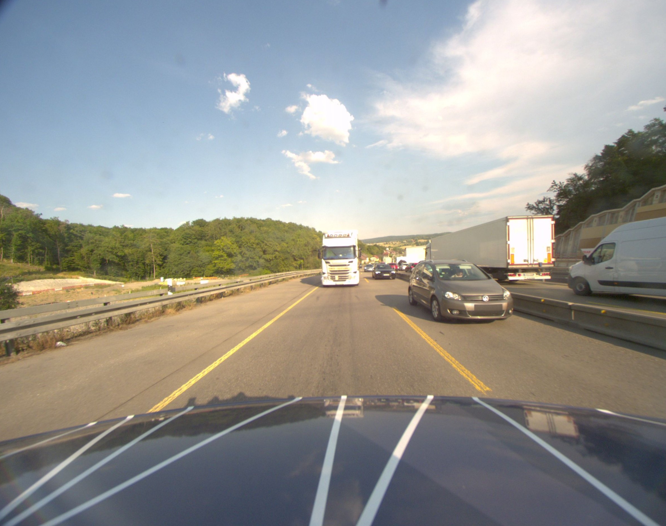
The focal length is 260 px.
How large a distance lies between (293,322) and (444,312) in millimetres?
4207

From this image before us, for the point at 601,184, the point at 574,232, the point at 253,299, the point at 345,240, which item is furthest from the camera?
the point at 601,184

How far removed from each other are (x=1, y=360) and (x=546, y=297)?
52.9ft

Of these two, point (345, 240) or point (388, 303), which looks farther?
point (345, 240)

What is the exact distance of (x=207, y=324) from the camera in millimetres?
7736

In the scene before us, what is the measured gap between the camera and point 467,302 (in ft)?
21.1

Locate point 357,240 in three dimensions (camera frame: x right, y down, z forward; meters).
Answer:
(1.90, -1.74, 19.83)

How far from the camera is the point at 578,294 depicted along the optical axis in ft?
32.0

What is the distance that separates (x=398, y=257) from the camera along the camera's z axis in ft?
173

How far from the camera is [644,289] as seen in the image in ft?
24.4

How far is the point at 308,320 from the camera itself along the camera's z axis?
7841 millimetres

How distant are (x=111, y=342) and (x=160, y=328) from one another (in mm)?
1299

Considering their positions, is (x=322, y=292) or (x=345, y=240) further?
(x=345, y=240)

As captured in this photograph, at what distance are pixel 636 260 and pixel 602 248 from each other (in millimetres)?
1333

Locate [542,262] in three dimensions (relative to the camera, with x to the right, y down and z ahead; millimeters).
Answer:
(11694, -35, 13751)

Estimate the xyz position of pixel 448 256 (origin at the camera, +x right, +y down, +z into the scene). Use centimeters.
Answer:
(1039, -62, 2248)

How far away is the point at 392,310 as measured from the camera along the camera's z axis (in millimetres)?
8641

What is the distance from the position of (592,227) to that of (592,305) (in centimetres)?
6248

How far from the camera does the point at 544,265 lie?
1377cm

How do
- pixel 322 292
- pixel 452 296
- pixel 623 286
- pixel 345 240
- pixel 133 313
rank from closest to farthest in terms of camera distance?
pixel 452 296
pixel 133 313
pixel 623 286
pixel 322 292
pixel 345 240

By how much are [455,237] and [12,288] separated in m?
60.6

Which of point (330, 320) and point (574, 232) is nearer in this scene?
point (330, 320)

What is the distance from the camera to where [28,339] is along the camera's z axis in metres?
5.07
